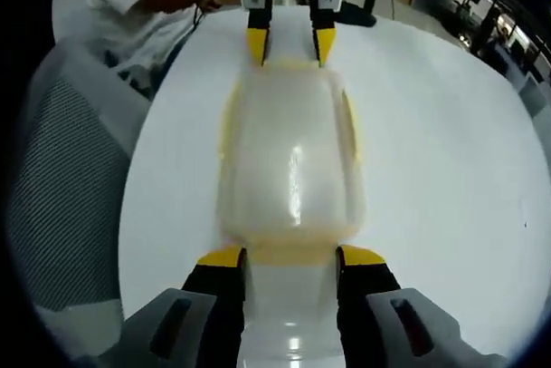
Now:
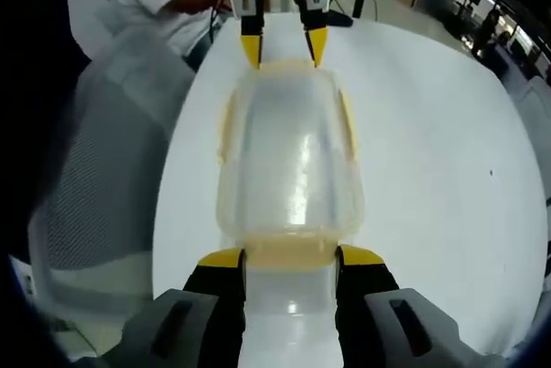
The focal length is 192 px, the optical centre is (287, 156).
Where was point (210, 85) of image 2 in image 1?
[167, 130]
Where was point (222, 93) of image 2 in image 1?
[183, 149]
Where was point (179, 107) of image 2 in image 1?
[129, 165]
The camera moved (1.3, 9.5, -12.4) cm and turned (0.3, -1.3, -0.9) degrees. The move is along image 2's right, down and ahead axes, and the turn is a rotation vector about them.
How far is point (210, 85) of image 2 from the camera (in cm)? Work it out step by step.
Match in image 1: (167, 130)
Lens distortion: too large to triangulate
Estimated depth ≈ 29.9 cm
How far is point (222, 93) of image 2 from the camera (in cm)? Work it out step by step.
Match in image 1: (183, 149)
Lens distortion: too large to triangulate
Estimated depth ≈ 28.9 cm
